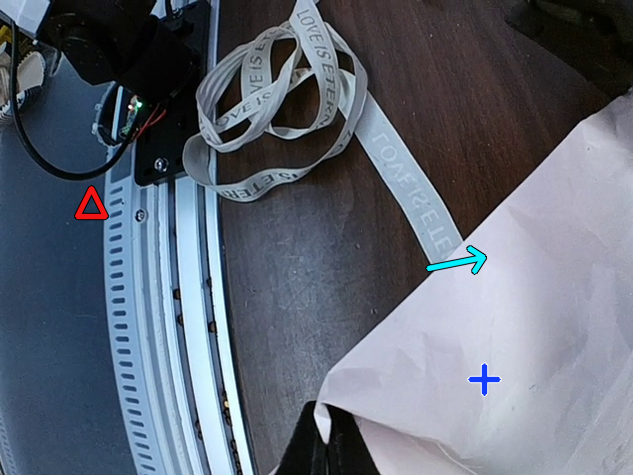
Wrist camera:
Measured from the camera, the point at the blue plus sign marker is 16.0 cm away.
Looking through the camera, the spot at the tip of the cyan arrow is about 17.3 cm away.
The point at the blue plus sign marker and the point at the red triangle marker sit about 35.3 cm from each other.
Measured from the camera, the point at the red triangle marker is 27.4 cm away.
